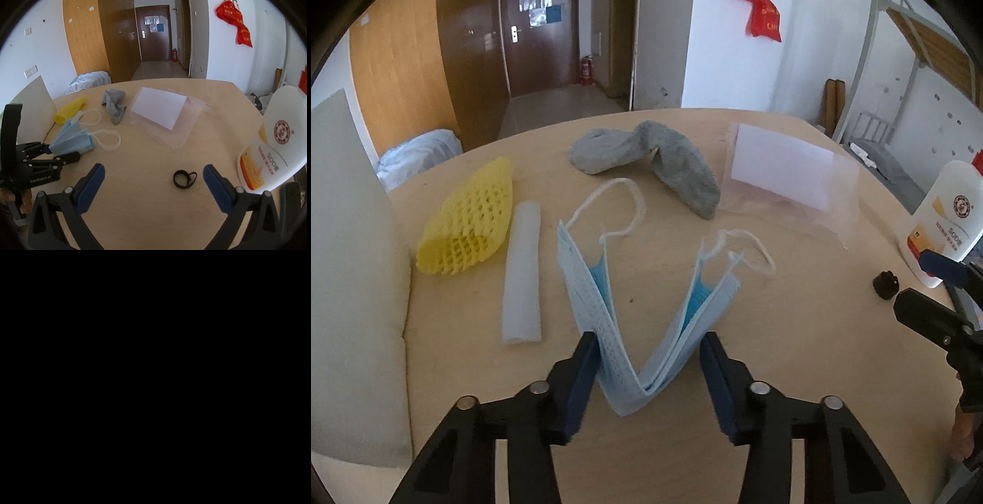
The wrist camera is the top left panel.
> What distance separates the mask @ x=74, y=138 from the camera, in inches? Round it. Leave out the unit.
6
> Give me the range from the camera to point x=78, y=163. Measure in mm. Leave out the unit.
168
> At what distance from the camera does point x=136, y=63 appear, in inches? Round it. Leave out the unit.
105
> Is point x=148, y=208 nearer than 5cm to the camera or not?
no
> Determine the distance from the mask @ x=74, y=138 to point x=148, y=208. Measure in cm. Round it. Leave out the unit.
15
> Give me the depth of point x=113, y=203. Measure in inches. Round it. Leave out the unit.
5
